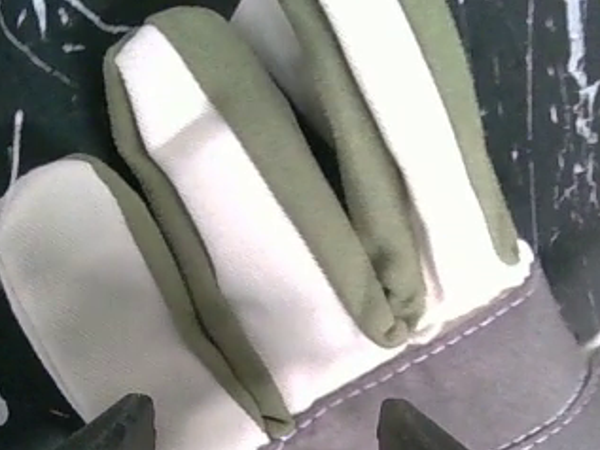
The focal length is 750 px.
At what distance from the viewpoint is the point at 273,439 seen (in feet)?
0.561

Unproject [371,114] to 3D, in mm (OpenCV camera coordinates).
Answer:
(14, -21, 148)

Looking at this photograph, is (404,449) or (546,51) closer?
(404,449)

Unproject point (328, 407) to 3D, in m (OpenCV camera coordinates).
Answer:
(0.007, 0.045, 0.178)

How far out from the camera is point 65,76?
156mm

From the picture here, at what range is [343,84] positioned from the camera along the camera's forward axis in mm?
146

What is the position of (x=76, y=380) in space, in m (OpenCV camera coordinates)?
(-0.044, 0.031, 0.141)

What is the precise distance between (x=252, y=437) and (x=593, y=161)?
0.143m

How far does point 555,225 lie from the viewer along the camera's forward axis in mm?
230

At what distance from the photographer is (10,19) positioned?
15.1 centimetres

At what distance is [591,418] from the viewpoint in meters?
0.187

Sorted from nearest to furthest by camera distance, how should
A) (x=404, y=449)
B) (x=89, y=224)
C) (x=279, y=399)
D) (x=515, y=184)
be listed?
(x=404, y=449)
(x=89, y=224)
(x=279, y=399)
(x=515, y=184)

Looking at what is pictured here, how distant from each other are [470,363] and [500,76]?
0.084 m

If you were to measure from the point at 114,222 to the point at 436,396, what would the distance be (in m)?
0.088

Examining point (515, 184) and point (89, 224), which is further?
point (515, 184)

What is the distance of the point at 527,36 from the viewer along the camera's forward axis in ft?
0.722

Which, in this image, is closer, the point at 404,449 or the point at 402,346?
the point at 404,449

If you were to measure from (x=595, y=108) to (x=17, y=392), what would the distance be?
0.609ft

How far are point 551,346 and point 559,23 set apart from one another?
0.098 metres

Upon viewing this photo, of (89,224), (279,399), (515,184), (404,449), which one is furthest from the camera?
(515,184)

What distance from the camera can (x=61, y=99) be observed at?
0.156 m

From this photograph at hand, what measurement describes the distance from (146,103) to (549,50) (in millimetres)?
131

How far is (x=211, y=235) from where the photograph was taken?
0.499 feet
